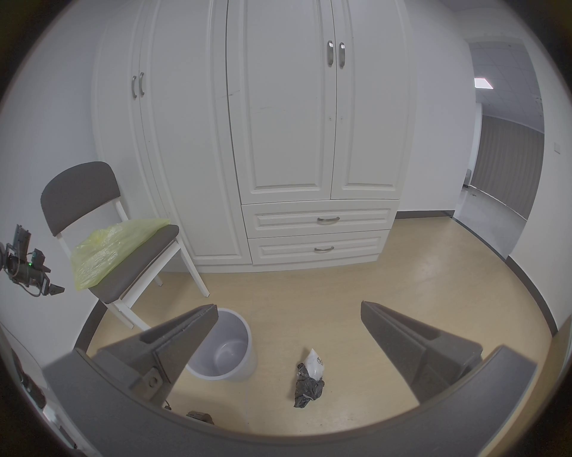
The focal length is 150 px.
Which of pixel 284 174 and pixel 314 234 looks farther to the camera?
pixel 314 234

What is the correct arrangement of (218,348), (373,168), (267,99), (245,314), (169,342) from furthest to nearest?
(245,314) → (373,168) → (218,348) → (267,99) → (169,342)

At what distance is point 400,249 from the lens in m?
1.022

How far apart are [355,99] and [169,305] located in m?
1.317

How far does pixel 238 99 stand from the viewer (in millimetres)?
437

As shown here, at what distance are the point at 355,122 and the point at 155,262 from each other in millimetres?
907

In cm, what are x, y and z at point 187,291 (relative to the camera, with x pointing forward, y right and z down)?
(76.7, -57.1, 36.2)

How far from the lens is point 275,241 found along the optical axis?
77.9cm

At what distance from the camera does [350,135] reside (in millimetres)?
531

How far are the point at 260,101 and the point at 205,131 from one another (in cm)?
23.3

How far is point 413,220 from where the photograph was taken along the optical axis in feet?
4.557

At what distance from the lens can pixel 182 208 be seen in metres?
0.644

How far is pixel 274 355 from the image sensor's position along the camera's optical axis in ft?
1.680

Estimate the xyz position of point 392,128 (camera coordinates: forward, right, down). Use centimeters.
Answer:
(50.8, 45.9, -43.2)

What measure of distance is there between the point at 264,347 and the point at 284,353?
3.49 inches

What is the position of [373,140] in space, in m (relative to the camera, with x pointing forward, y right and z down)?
(0.540, 0.367, -0.371)

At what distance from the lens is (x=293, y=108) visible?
0.472 metres

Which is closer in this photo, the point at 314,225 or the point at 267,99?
the point at 267,99

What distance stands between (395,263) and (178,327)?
118.8 cm

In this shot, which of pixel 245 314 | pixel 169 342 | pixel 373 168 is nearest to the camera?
pixel 169 342

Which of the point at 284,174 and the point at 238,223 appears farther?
the point at 238,223

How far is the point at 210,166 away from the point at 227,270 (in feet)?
1.976

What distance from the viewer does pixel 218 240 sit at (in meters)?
0.755
